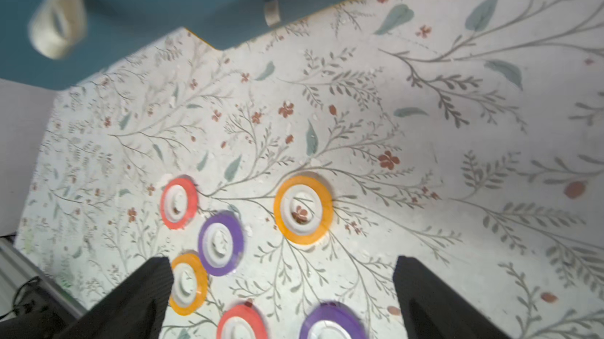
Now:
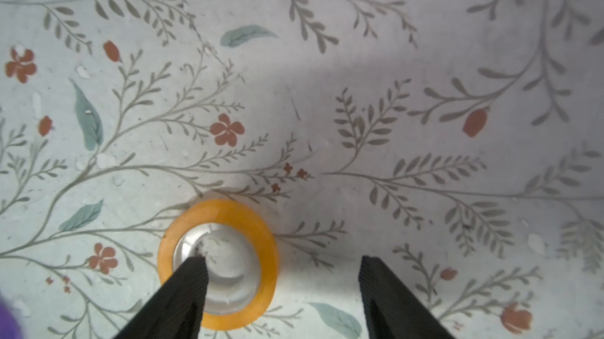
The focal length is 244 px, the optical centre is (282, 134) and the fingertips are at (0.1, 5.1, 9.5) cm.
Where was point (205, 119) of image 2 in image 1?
[376, 151]
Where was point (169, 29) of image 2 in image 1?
[365, 103]
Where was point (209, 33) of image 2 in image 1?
[387, 108]
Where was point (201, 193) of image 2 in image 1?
[365, 192]
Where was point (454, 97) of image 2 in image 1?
[557, 169]
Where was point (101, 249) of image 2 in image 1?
[300, 209]
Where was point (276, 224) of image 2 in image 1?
[411, 222]
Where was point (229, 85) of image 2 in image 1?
[394, 136]
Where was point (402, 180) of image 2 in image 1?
[510, 216]
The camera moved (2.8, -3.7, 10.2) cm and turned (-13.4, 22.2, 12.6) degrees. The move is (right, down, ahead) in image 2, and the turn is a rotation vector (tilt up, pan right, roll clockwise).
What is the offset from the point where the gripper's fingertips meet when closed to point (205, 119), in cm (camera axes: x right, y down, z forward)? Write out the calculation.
In image 1: (376, 151)
Lens distortion: small
Corrected for the turn = (376, 151) rotated by (13.4, -22.2, -12.6) degrees = (273, 84)
Shift in x = 273 − 205 = 68 px
Pixels from centre = 273 − 282 = -9 px
Depth = (focal length × move right − pixels from centre × move ahead) ÷ shift = (244 × 2.8 − (-9) × 10.2) ÷ 68 = (683.2 − (-91.8)) ÷ 68 = 775 ÷ 68 = 11.4 cm
Right of the camera = (x − centre x) × depth ÷ focal length = (205 − 282) × 11.4 ÷ 244 = -3.6 cm
Down from the camera = (y − centre y) × depth ÷ focal length = (119 − 134) × 11.4 ÷ 244 = -0.7 cm
From the fingertips = (right, down, depth) − fingertips = (-3.6, -0.7, 11.4) − (0.1, 5.1, 9.5) = (-3.7, -5.8, 1.9) cm
If I closed now, would that point be between the fingertips? no
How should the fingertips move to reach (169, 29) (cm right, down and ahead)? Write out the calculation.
In image 1: (365, 103)
Lens distortion: small
Corrected for the turn = (365, 103) rotated by (13.4, -22.2, -12.6) degrees = (255, 37)
Shift in x = 255 − 169 = 86 px
Pixels from centre = 255 − 282 = -27 px
Depth = (focal length × move right − pixels from centre × move ahead) ÷ shift = (244 × 2.8 − (-27) × 10.2) ÷ 86 = (683.2 − (-275.4)) ÷ 86 = 958.6 ÷ 86 = 11.1 cm
Right of the camera ≈ -5.1 cm
Down from the camera ≈ -4.4 cm
From the fingertips = (right, down, depth) − fingertips = (-5.1, -4.4, 11.1) − (0.1, 5.1, 9.5) = (-5.2, -9.5, 1.6) cm
If I closed now, would that point be between the fingertips? no
